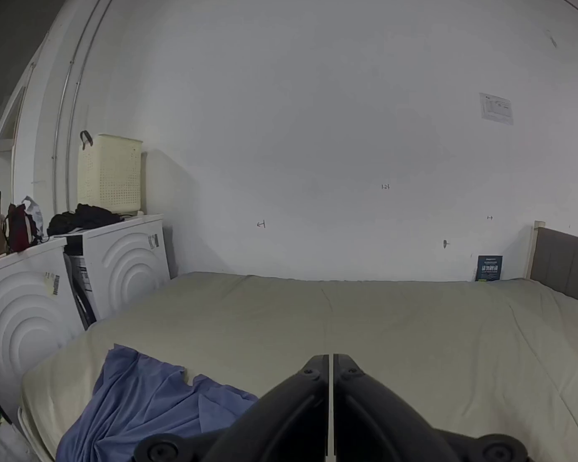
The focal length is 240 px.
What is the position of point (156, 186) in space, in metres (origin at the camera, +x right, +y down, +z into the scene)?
(-0.886, -0.306, 1.439)

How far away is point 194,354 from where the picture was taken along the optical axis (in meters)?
0.577

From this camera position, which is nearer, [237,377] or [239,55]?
[237,377]

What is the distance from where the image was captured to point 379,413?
0.055m

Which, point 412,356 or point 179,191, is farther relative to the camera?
point 179,191

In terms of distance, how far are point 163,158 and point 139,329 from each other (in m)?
1.104

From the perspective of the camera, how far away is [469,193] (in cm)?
98.6

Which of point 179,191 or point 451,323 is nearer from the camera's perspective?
point 451,323

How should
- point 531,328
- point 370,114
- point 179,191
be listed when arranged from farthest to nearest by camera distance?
point 179,191, point 370,114, point 531,328

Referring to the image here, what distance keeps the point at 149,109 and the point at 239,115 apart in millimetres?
758

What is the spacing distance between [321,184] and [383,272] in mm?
560

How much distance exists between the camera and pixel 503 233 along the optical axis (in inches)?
37.39

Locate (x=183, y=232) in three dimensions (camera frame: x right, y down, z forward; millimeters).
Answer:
(-673, 1, 1431)

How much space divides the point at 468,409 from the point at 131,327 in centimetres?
102.2

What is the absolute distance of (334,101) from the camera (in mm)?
1097

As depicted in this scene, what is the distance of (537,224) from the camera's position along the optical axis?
82.3 cm

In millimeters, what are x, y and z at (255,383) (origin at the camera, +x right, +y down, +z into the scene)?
(-91, 347, 472)

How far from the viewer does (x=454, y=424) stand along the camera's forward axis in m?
0.269

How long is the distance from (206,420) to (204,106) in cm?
148.0

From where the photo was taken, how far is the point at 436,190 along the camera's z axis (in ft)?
3.391

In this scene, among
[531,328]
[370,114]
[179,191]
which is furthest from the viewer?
[179,191]

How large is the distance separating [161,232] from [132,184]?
392 mm

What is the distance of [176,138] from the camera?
1.351m
